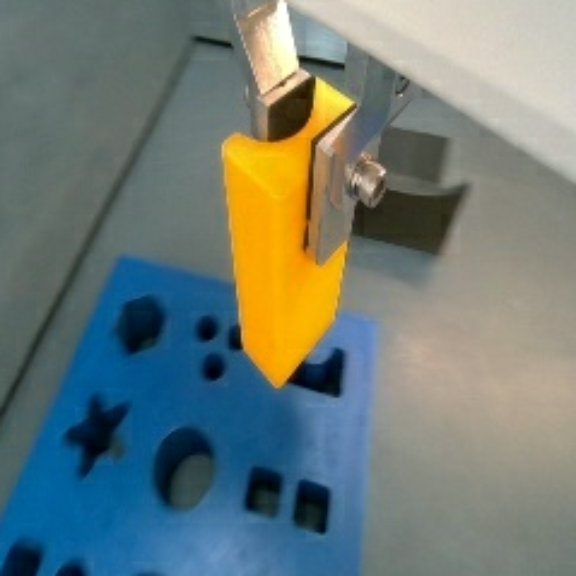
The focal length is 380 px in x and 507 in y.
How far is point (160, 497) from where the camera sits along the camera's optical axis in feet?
0.829

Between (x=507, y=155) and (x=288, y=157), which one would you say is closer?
(x=288, y=157)

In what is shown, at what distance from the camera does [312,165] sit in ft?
0.412

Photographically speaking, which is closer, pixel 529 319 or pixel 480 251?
pixel 529 319

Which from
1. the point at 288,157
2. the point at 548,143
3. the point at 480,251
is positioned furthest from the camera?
the point at 480,251

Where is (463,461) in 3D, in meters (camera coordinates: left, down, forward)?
(-0.146, 0.108, 0.313)

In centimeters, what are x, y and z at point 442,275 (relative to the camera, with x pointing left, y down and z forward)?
(-16.0, -0.9, 39.5)

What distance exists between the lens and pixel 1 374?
313 millimetres

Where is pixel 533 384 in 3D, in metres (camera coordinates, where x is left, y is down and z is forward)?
(-0.223, 0.066, 0.344)

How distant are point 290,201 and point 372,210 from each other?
0.288 m

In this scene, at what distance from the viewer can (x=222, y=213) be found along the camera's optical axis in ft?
1.386

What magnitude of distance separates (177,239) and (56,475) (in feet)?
0.687

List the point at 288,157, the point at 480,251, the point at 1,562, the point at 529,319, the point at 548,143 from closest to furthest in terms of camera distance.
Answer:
the point at 548,143
the point at 288,157
the point at 1,562
the point at 529,319
the point at 480,251

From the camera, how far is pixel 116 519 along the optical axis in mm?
238

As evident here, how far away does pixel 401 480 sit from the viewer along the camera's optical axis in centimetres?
30.5

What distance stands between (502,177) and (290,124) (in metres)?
0.425

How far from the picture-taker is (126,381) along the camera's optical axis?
11.00 inches

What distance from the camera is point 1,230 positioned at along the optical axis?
304mm

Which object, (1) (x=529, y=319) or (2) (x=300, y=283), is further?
(1) (x=529, y=319)

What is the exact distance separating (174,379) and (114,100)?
10.59 inches

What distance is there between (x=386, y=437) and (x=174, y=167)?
328mm

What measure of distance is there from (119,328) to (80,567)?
0.428 ft

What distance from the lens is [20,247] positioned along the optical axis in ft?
1.054
